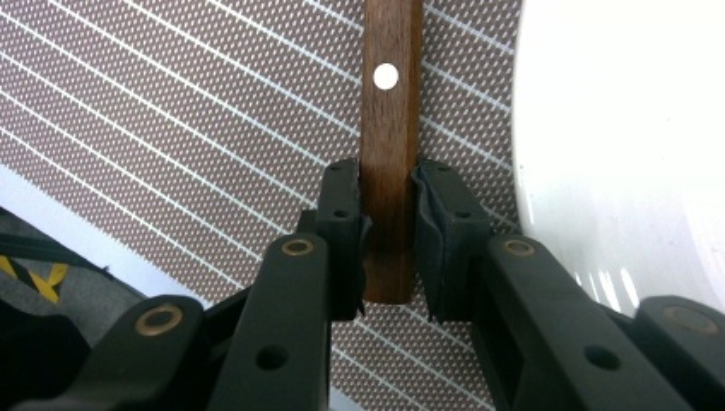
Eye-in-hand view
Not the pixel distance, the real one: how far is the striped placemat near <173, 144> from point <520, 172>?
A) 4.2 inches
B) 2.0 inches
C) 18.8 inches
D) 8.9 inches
A) 4.2 inches
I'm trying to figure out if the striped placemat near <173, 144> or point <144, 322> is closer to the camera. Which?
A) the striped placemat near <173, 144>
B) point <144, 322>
B) point <144, 322>
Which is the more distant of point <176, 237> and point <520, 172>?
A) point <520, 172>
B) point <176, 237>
B) point <176, 237>
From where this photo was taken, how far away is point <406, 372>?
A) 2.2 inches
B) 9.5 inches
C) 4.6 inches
C) 4.6 inches
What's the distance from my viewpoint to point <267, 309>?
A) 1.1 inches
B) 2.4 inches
B) 2.4 inches
